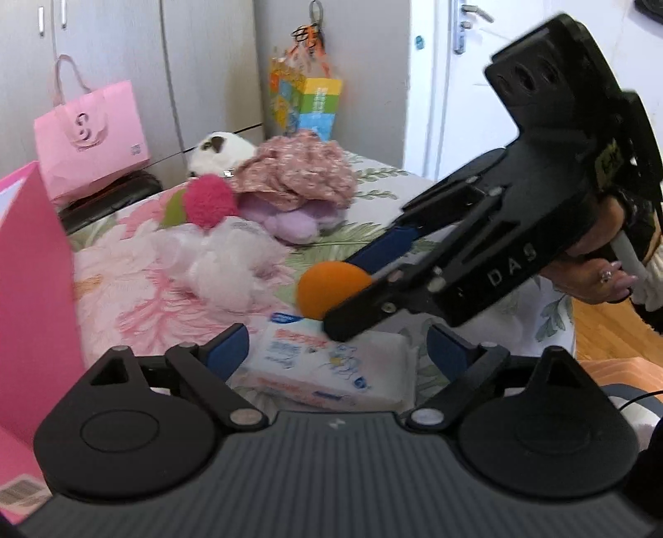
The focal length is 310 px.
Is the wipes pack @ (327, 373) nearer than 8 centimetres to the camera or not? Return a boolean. False
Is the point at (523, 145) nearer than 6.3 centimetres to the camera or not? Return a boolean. False
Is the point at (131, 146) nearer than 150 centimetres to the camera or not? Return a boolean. True
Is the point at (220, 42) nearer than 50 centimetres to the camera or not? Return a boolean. False
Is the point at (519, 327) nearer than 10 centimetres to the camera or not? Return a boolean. False
